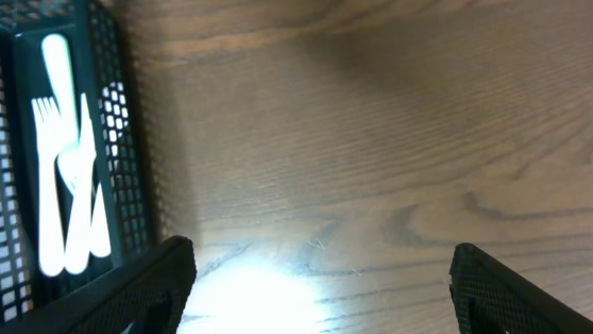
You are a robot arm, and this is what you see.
Q1. Left or right of the gripper: the black basket at pixel <38, 2>?
A1. Left.

Q2. What is the remaining forward travel for the fingers to reach the black basket at pixel <38, 2> in centimeters? A rough figure will do.
A2. 25 centimetres.

